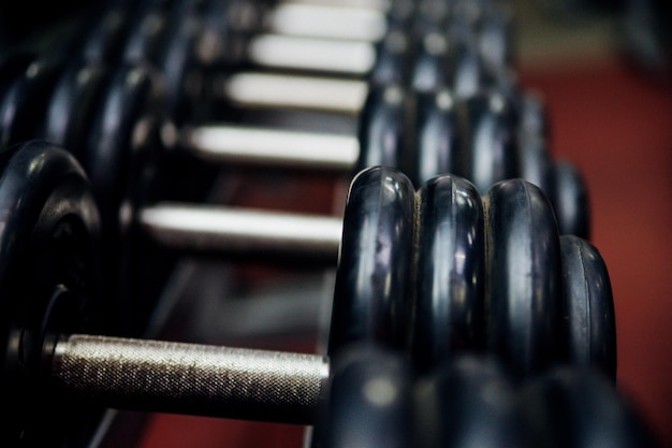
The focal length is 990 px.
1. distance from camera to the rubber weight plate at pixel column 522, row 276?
~17.1 inches
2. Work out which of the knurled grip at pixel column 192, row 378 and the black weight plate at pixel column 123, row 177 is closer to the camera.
the knurled grip
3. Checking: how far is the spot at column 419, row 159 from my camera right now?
~22.2 inches
